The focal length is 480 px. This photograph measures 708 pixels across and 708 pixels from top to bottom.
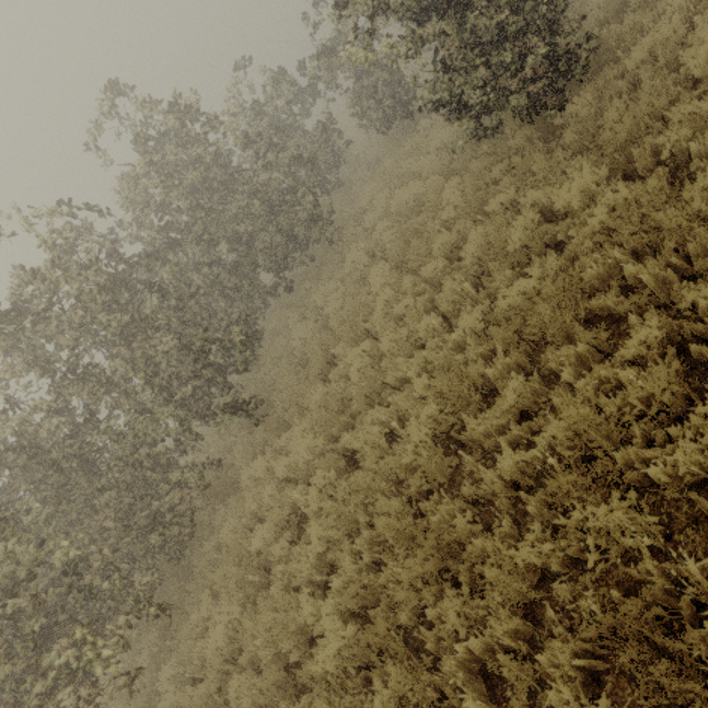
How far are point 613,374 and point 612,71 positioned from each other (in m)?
5.60

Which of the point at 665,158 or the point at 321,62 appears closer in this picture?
the point at 665,158

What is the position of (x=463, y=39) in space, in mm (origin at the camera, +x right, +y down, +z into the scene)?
(1688, -4916, 7628)

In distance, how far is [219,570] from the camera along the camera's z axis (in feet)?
26.3

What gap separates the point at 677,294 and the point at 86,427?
9912mm

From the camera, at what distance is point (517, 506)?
502 cm

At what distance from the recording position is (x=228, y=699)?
6.78 m

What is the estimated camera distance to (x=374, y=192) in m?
13.6

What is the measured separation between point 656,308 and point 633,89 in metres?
4.35

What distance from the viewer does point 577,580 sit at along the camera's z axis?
416 cm

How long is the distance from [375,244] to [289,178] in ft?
11.0

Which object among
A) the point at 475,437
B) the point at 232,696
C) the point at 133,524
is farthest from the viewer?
the point at 133,524

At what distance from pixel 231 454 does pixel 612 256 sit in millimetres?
9056

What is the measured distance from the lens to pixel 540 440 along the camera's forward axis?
4.94m

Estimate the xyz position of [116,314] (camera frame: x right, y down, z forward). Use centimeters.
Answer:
(-452, -76, 896)

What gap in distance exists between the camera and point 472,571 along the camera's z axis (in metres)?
4.86

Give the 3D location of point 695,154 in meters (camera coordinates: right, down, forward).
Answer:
(3.75, -2.20, 5.48)

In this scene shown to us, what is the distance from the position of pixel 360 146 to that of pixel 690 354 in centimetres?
1788

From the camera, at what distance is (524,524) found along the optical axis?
4.83 metres

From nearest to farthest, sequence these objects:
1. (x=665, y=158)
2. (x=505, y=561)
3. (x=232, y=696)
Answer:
1. (x=505, y=561)
2. (x=665, y=158)
3. (x=232, y=696)

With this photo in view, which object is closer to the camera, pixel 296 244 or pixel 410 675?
pixel 410 675

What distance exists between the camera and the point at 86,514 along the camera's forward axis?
1002 cm

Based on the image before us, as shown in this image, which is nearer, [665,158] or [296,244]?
[665,158]
